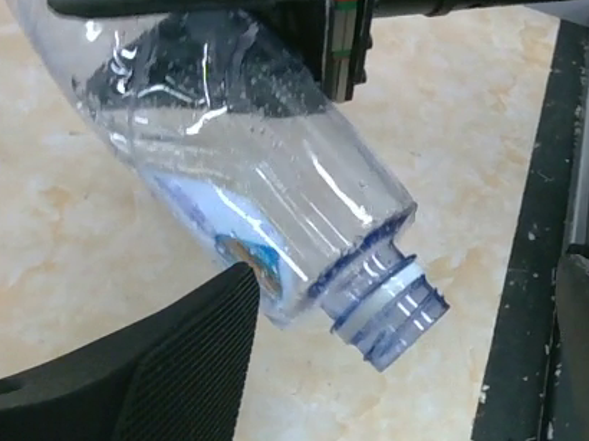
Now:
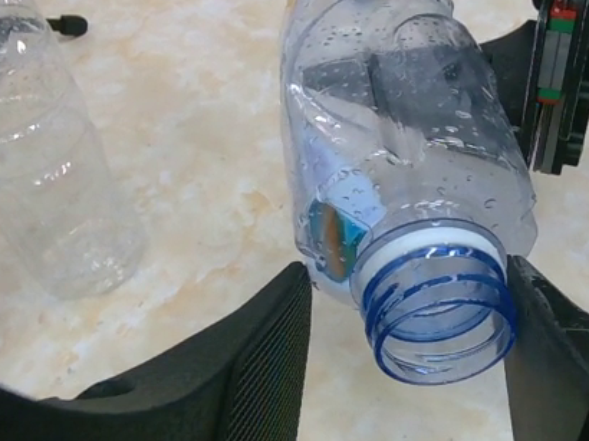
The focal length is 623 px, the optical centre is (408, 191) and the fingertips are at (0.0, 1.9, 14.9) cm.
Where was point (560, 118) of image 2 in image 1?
[348, 69]
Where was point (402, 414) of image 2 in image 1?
[264, 352]
